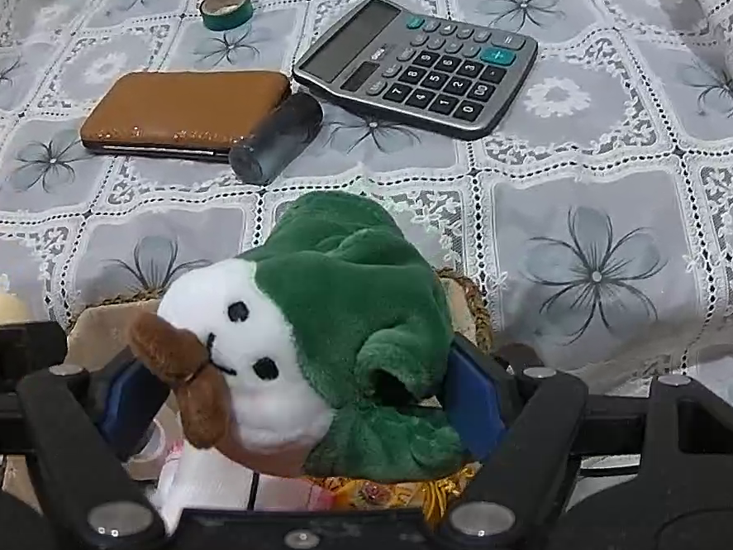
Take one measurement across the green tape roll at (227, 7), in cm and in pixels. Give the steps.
Actual size ≈ 4.7 cm
Opposite edges: (201, 16), (250, 1)
Size in the image = √((250 - 201)² + (16 - 1)²) = 51 px
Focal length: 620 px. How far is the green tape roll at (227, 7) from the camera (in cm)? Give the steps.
Depth = focal length · actual size / size in the image = 620 · 4.7 / 51 = 57.1 cm
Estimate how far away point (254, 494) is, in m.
0.25
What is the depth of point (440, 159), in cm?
35.4
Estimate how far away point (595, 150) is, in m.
0.33
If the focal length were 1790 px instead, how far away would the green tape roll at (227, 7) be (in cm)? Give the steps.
Depth = focal length · actual size / size in the image = 1790 · 4.7 / 51 = 165.0 cm
